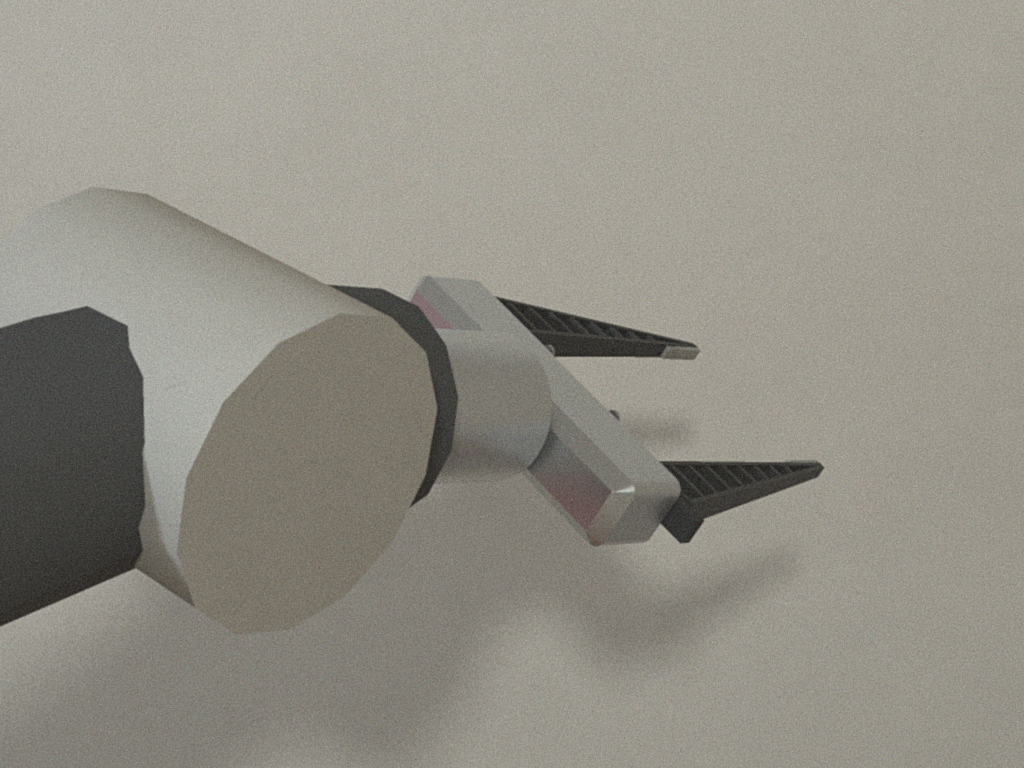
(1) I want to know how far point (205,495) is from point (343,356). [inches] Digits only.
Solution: 2.0
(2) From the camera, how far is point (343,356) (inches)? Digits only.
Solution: 20.5
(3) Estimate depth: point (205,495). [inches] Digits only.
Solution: 19.7
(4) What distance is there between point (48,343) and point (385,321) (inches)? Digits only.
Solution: 3.3
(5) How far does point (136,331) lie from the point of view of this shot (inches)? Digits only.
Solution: 20.3
